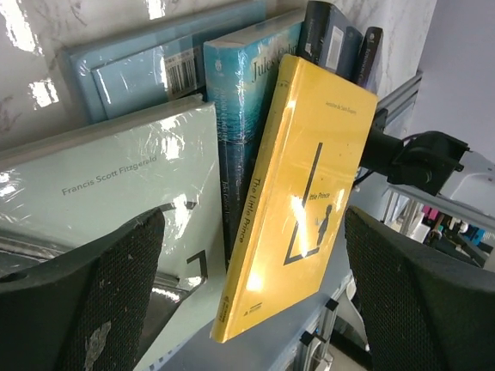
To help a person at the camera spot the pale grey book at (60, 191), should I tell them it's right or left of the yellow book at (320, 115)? left
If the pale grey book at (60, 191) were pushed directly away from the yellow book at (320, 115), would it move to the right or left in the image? left
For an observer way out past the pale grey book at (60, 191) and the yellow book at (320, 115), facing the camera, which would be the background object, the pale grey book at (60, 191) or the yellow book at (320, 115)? the pale grey book
